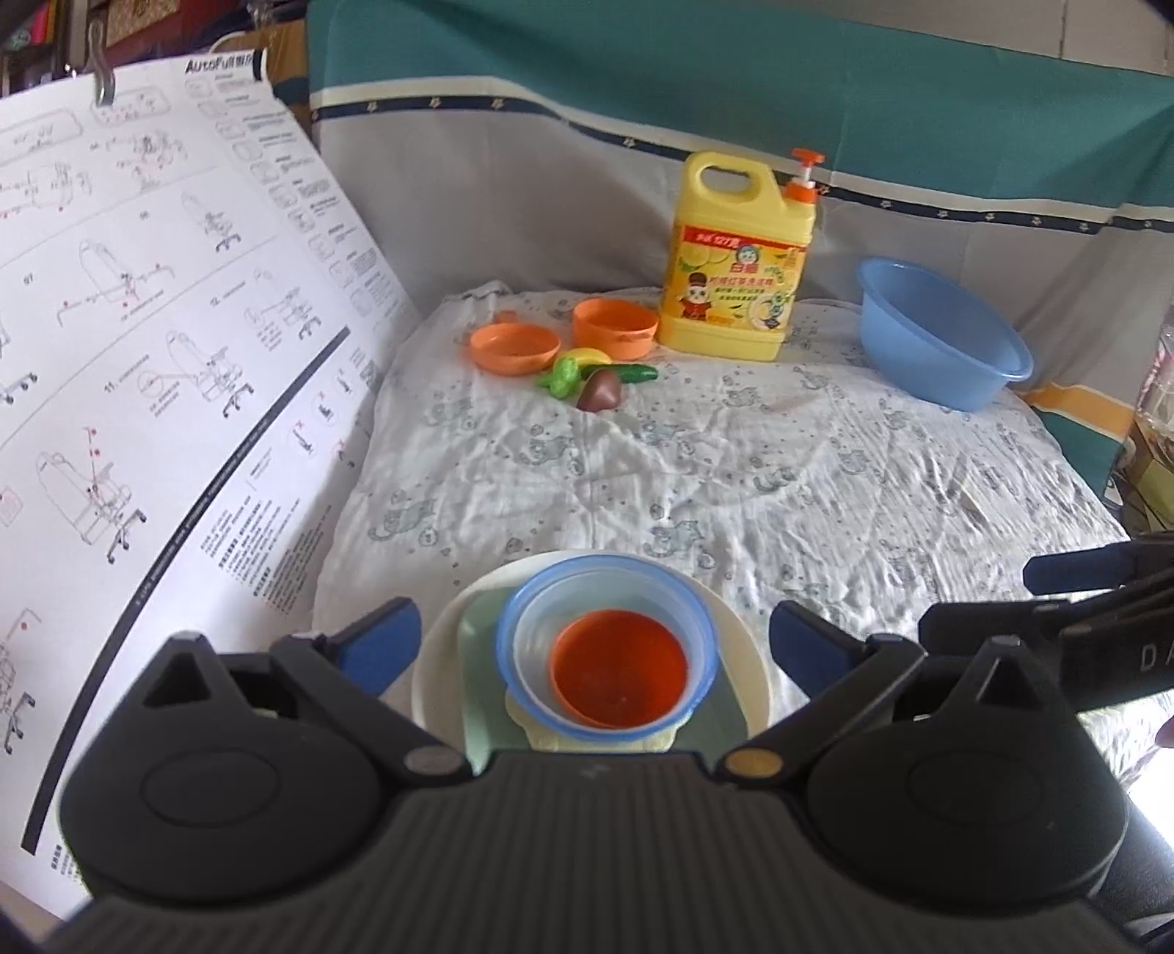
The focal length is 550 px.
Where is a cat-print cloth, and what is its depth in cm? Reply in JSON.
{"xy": [792, 478], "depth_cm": 44.4}
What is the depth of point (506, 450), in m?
0.441
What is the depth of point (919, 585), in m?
0.357
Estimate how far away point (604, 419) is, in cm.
48.4
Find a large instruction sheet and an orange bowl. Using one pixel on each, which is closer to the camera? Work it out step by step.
Large instruction sheet: pixel (205, 319), depth ≈ 35.0 cm
Orange bowl: pixel (507, 349), depth ≈ 55.6 cm
Compare the depths: 35.0 < 55.6
Answer: large instruction sheet
